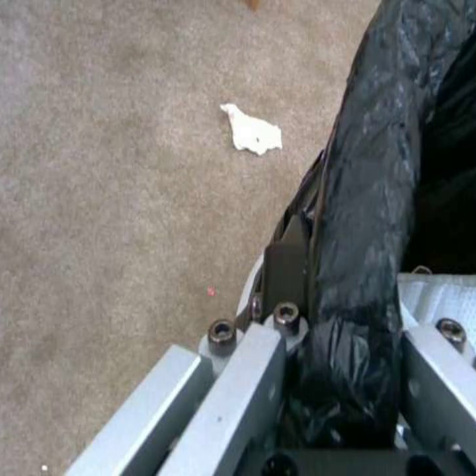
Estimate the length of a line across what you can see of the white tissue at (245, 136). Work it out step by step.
True size ≈ 6.7 cm
Edges: (239, 150), (255, 117)
Size in pixels = √((255 - 239)² + (150 - 117)²) = 37 px
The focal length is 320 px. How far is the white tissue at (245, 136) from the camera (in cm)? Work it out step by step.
Distance from the camera = focal length · true size / size in pixels = 320 · 6.7 / 37 = 57.9 cm
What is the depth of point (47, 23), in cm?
57.0
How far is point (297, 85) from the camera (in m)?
0.72
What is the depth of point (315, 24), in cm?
82.3
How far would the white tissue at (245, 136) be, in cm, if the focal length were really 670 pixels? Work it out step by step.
Distance from the camera = focal length · true size / size in pixels = 670 · 6.7 / 37 = 121.3 cm
